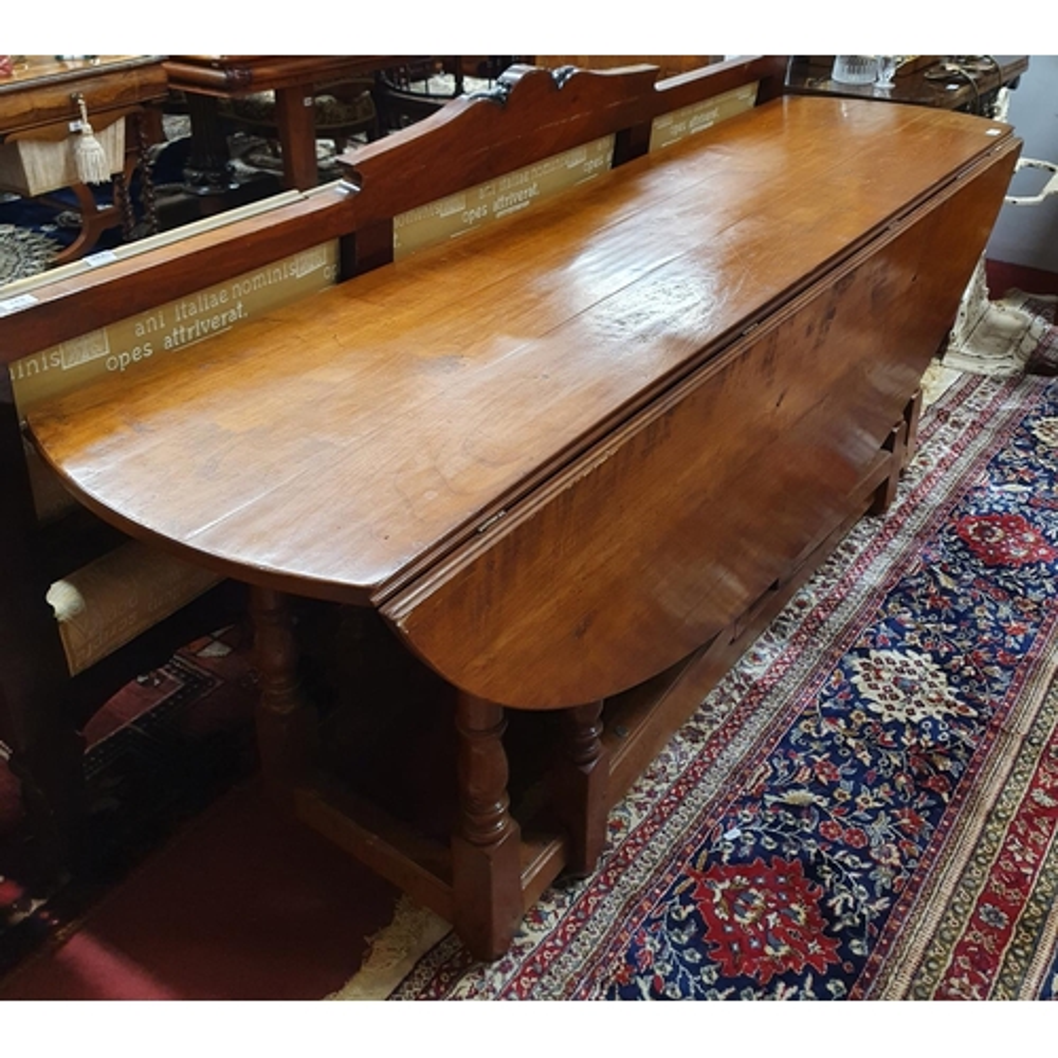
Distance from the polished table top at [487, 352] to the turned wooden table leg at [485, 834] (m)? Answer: 0.79 metres
